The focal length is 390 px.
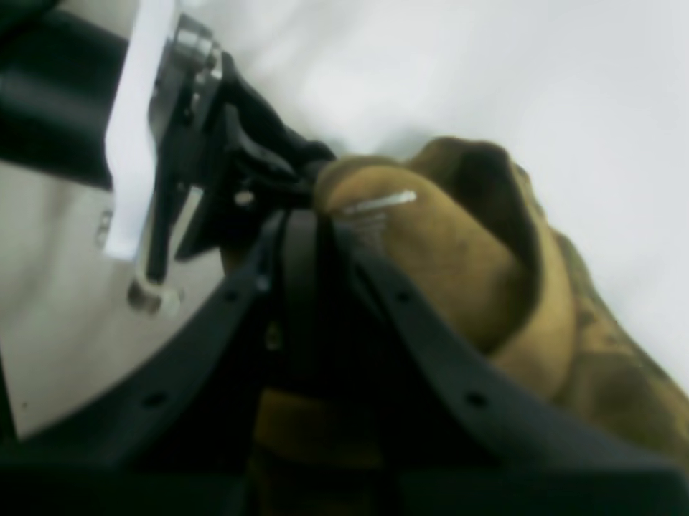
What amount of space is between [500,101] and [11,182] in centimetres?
31.0

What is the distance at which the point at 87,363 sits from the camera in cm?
20.6

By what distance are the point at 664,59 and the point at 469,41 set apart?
0.305 feet

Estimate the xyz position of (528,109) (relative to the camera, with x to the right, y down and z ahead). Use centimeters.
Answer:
(9.3, -7.6, 20.7)

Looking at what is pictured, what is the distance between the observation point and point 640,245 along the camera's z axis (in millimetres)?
183

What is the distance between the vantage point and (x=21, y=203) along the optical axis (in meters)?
0.24

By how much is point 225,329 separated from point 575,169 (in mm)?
190

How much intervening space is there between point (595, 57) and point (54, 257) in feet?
1.05

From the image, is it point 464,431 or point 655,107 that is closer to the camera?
point 464,431

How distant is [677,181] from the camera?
187mm

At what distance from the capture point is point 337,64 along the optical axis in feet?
0.76

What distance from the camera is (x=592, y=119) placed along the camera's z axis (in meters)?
0.20

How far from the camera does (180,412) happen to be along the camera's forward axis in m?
0.05

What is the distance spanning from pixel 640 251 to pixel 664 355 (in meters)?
0.04

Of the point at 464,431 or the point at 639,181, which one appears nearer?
the point at 464,431

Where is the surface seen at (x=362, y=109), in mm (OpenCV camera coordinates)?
(9, -83, 221)

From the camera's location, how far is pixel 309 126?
0.733 ft

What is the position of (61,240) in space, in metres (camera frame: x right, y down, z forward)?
(-0.175, -0.011, 0.230)

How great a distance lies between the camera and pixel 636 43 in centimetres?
20.5

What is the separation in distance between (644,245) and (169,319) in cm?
23.3
